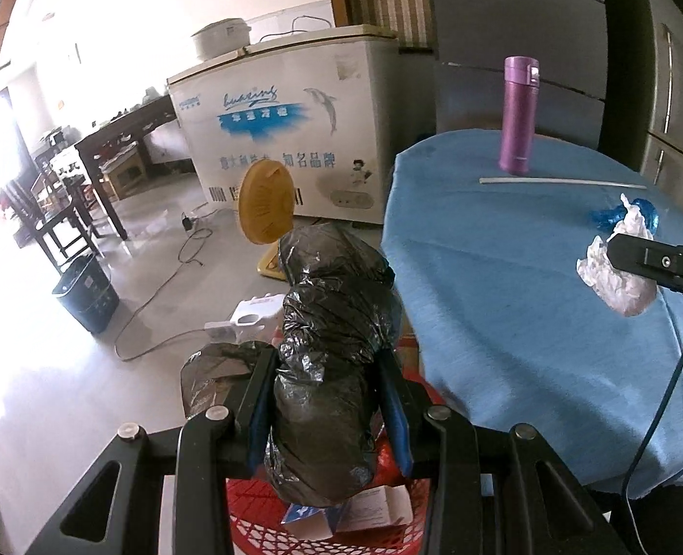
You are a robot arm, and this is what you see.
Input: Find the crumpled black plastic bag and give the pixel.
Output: column 334, row 336
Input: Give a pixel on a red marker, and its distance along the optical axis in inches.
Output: no red marker in this image
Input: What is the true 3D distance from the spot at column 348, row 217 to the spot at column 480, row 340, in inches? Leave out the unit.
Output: 45.7
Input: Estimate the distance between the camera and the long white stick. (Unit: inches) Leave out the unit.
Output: 17.3
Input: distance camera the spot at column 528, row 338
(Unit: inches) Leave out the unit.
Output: 9.1
